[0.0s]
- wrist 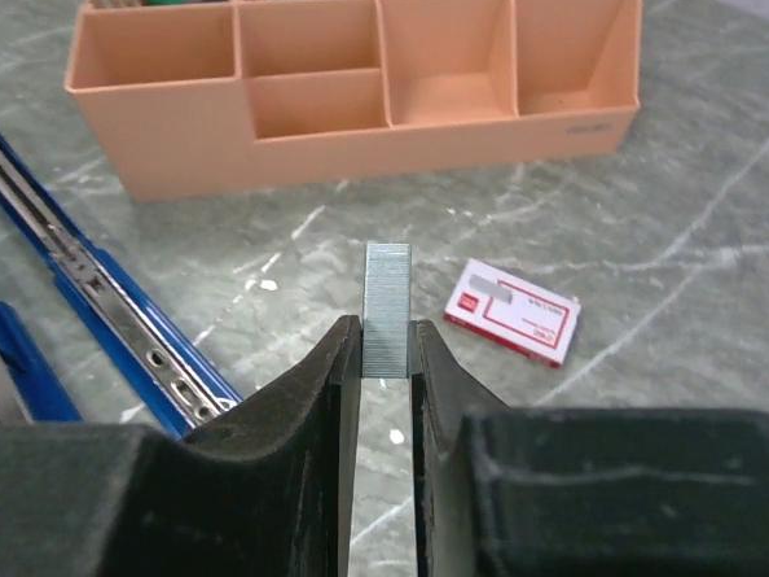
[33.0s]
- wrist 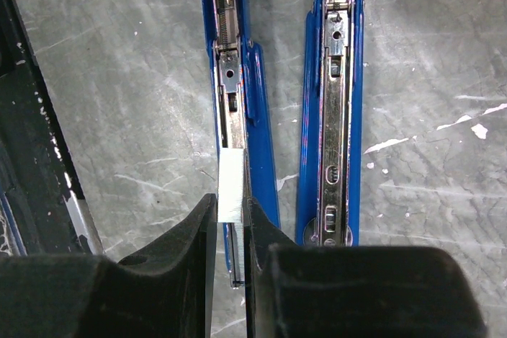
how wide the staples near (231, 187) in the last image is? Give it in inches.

0.4 inches

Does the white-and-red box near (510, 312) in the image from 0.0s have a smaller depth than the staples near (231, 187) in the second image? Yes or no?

no

